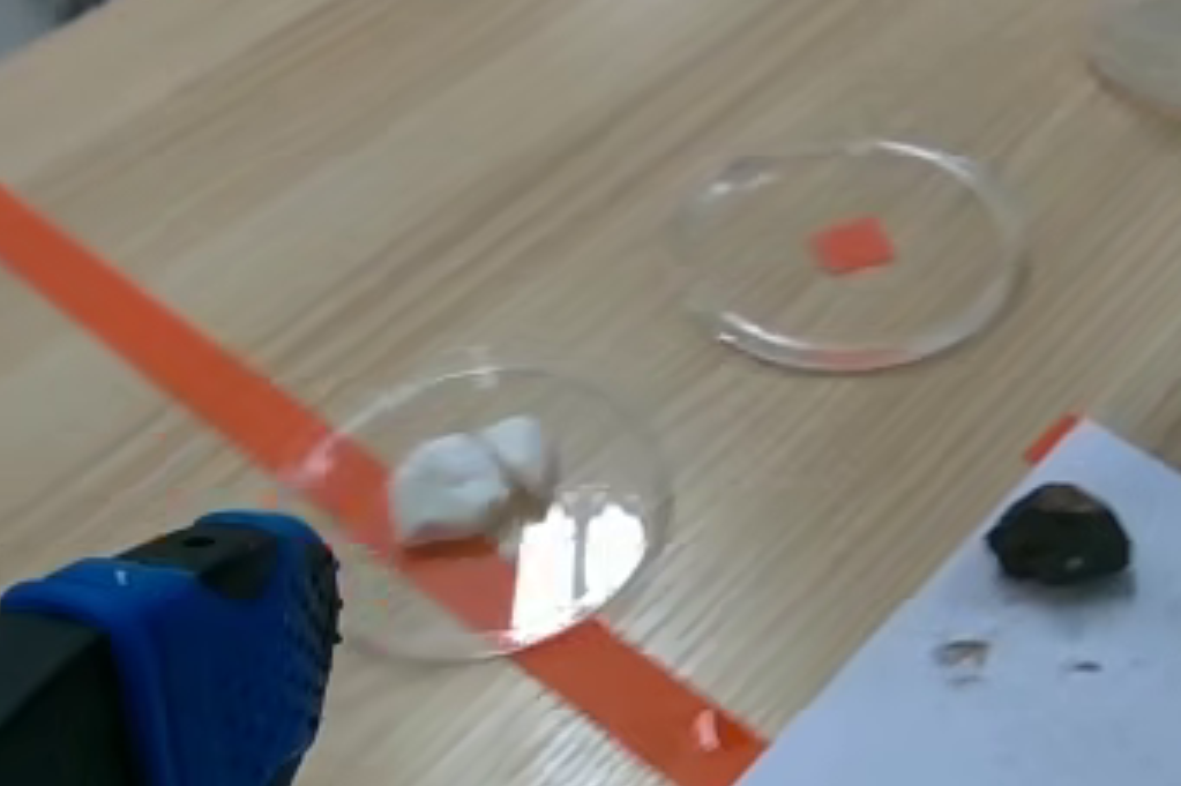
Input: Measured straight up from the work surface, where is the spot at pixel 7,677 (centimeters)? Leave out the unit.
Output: 17.4
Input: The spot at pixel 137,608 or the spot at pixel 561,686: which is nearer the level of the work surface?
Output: spot at pixel 561,686
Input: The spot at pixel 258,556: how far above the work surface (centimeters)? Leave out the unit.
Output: 16.2
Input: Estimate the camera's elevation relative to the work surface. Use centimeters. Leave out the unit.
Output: 24.0
